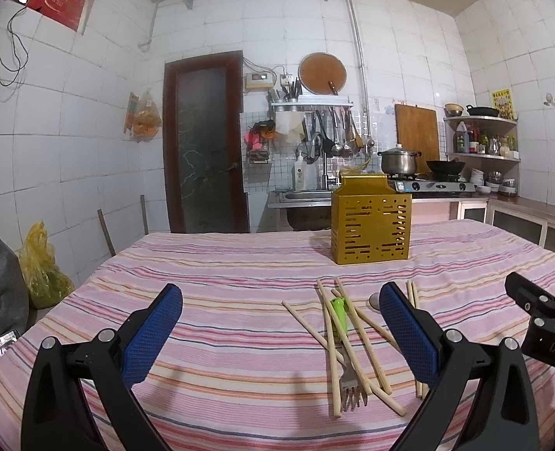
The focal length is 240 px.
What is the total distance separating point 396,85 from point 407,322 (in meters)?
2.098

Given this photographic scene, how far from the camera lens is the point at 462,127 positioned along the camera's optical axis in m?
1.448

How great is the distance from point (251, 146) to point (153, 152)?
2.652ft

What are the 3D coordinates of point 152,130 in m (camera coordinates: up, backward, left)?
(0.738, -1.591, 0.980)

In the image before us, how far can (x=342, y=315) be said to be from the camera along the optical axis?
0.880 ft

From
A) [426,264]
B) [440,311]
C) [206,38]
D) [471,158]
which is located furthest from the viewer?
[471,158]

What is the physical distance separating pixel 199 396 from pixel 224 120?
1776 millimetres

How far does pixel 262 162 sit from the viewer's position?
156.5cm

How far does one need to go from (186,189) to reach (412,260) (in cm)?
170.6

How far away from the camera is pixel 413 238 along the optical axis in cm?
52.1

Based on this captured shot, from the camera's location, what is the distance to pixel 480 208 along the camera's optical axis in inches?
47.31

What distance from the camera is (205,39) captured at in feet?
4.754

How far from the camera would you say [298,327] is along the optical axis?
0.261 metres

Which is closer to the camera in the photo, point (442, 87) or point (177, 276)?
point (177, 276)

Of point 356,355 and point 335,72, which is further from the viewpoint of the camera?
point 335,72

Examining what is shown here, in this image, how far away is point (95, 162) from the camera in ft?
3.714

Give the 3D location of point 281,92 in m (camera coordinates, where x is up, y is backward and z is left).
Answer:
(0.959, -1.544, -0.028)

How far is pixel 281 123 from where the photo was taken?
1472 mm

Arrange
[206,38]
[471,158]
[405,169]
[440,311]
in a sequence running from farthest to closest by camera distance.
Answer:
[471,158], [206,38], [405,169], [440,311]

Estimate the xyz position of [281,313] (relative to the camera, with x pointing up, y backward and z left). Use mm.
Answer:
(-112, -291, -5)

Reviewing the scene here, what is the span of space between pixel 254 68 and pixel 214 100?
393 mm

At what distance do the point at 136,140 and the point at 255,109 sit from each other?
999 millimetres

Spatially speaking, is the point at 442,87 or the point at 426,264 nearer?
the point at 426,264
